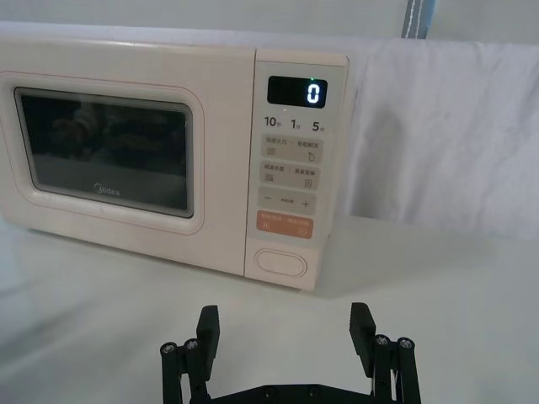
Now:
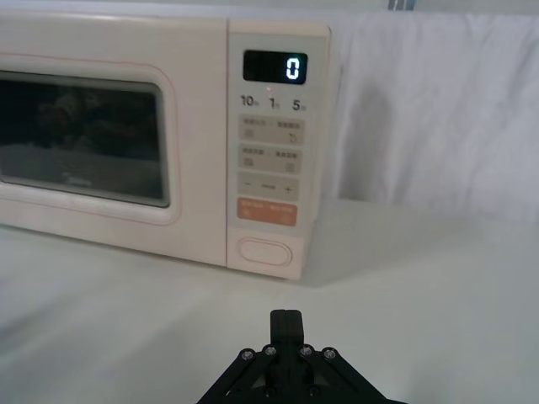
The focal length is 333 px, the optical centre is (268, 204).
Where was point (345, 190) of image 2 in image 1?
[357, 208]
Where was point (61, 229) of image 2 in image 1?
[89, 235]
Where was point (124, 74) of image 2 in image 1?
[159, 95]
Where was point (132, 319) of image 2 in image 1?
[155, 321]
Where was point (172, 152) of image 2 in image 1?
[198, 167]
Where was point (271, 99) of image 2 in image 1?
[292, 121]
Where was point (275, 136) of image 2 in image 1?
[295, 154]
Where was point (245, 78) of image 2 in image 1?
[269, 101]
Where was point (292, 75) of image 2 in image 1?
[313, 99]
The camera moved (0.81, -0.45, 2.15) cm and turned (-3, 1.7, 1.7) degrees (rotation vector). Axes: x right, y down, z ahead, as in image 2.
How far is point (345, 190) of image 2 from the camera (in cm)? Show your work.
Match in image 1: (357, 208)
Lens distortion: small
Corrected for the turn = (357, 208) rotated by (3, -1.7, -1.7) degrees = (346, 188)
Shift in y = 188 - 190 = -2 px, too small to triangulate
Estimated depth: about 65.9 cm
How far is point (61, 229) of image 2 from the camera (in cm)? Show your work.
Match in image 1: (89, 235)
Lens distortion: small
Corrected for the turn = (89, 235) rotated by (3, -1.7, -1.7) degrees = (78, 223)
Shift in x = 78 - 61 = 17 px
Pixels from centre = 78 - 268 = -190 px
Depth = (focal length * move right - pixels from centre * move ahead) / shift = (333 * 0.81 - (-190) * 2.15) / 17 = (269.73 - (-408.5)) / 17 = 678.23 / 17 = 39.9 cm
